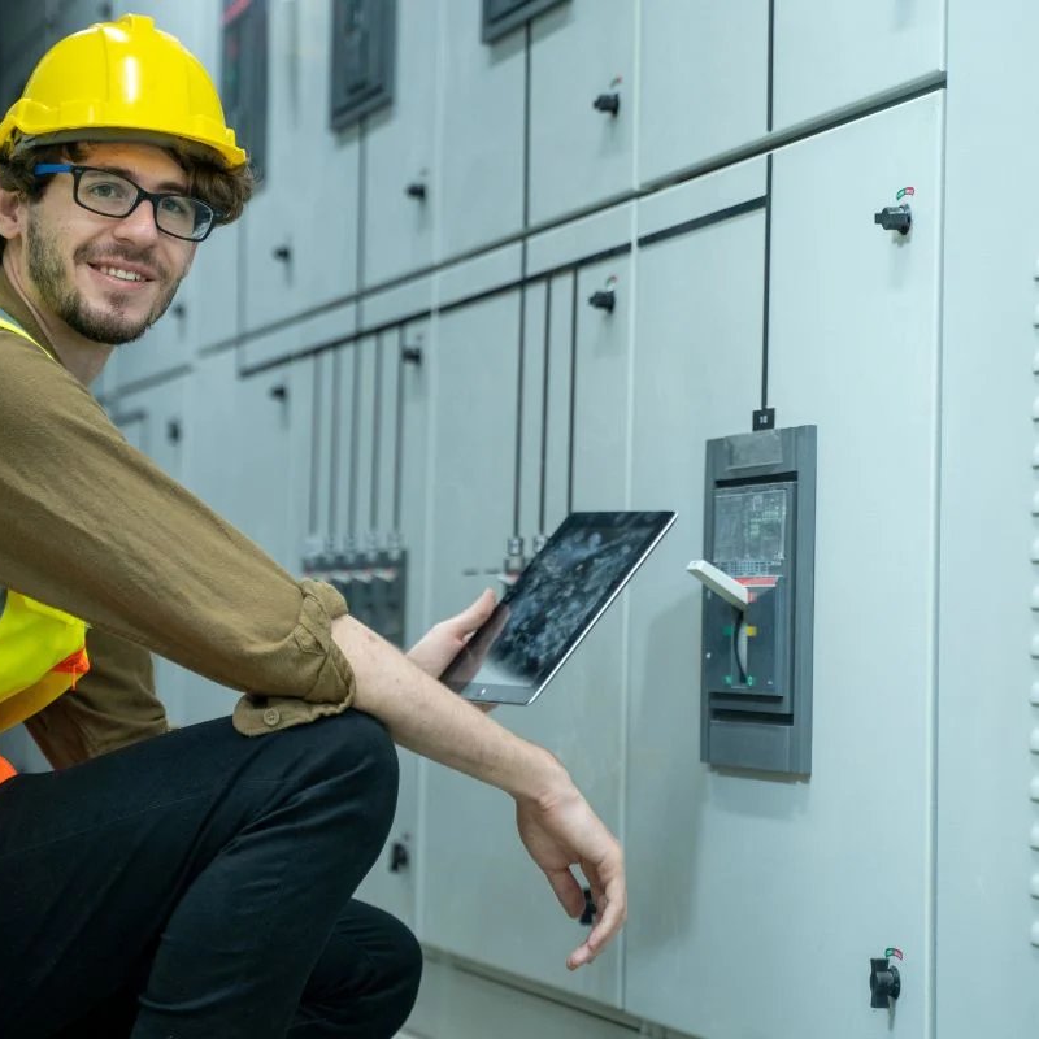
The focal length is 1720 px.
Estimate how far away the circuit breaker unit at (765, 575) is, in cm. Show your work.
Endpoints: (754, 429), (750, 777)
Actual size: about 39.0 cm
Size in pixels = sqrt((754 - 750)^2 + (777 - 429)^2) = 348 px
Distance = focal length * actual size / size in pixels = 1720 * 39.0 / 348 = 192.8 cm
